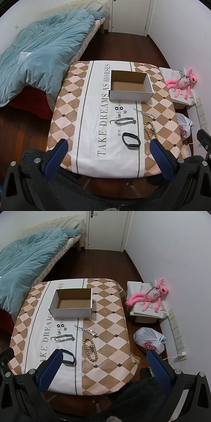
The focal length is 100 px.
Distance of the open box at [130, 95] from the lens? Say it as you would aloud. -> thirty-nine centimetres
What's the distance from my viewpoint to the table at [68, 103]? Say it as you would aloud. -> forty-two centimetres
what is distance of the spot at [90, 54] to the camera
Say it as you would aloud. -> one hundred thirty-seven centimetres
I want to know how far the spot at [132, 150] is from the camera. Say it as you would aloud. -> thirty-two centimetres
